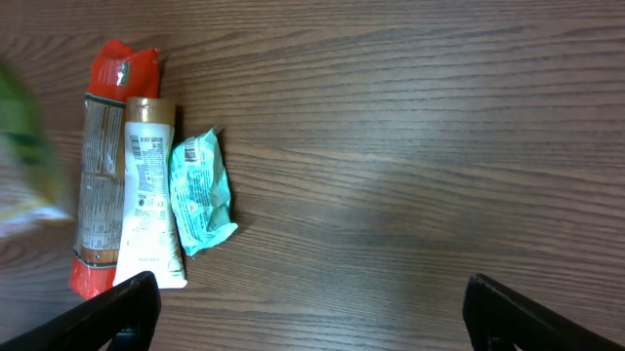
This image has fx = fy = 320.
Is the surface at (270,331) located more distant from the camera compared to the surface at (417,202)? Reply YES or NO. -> YES.
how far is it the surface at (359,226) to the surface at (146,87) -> ~27.5 centimeters
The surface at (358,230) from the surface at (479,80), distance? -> Around 17.7 centimeters, point to point.
